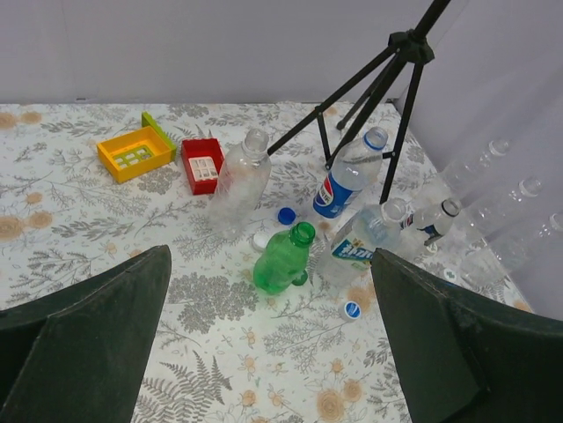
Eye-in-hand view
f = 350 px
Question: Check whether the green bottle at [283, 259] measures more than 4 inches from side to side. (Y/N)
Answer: N

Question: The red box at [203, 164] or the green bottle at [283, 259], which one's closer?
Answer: The green bottle

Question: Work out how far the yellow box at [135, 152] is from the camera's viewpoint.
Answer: 23.4 inches

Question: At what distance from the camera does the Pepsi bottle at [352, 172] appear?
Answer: 18.9 inches

